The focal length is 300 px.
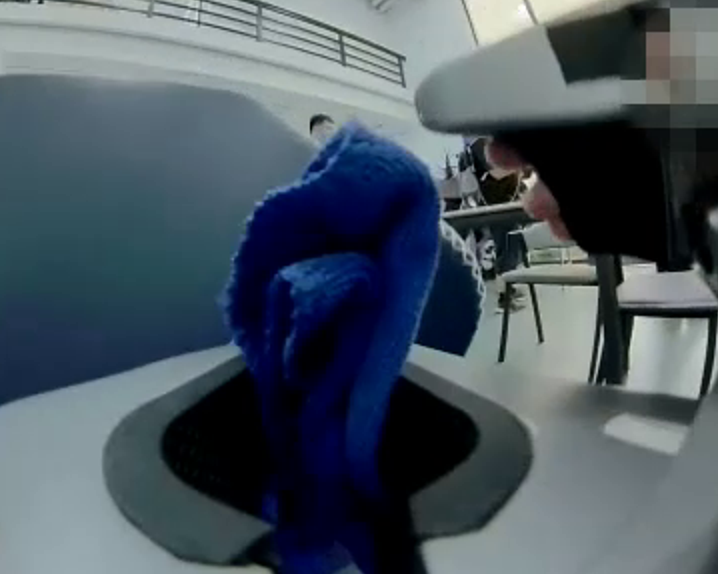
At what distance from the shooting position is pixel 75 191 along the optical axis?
131mm

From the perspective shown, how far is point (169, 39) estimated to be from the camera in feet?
5.816

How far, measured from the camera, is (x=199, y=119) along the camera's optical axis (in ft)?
0.619

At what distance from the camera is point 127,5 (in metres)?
1.603

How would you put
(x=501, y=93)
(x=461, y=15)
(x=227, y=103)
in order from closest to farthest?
(x=501, y=93) → (x=227, y=103) → (x=461, y=15)

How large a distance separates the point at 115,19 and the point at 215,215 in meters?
3.205

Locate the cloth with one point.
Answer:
[337, 293]

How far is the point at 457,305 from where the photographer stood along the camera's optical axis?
22.5 cm

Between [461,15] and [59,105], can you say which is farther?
[461,15]

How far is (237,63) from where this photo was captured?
90.10 inches

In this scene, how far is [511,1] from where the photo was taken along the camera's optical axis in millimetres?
2924

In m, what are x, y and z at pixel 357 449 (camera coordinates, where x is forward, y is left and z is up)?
(0.087, 0.000, -0.047)

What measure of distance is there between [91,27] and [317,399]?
3317 mm

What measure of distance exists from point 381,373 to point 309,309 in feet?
0.088

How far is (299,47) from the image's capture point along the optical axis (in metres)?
2.956

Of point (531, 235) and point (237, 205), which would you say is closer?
point (237, 205)

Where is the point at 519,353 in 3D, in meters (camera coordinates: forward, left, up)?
(1.609, -0.854, -0.383)

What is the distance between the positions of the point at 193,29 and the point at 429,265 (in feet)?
11.036
